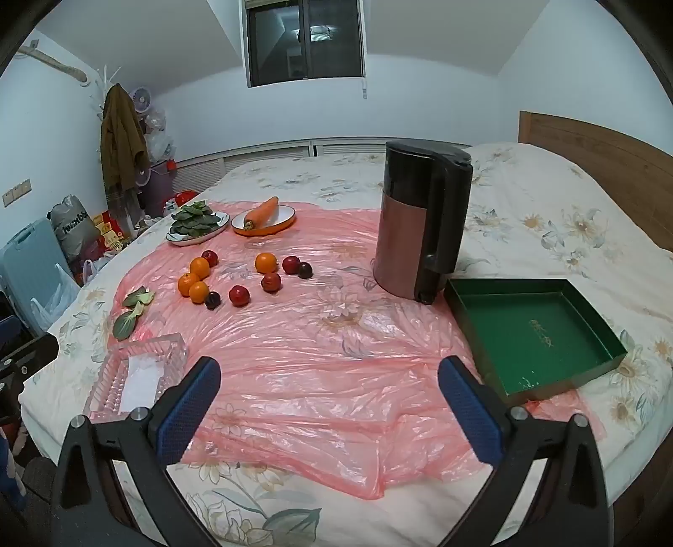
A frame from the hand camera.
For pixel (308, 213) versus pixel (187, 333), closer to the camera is pixel (187, 333).
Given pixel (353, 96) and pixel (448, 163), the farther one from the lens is pixel (353, 96).
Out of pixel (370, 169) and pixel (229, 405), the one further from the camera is pixel (370, 169).
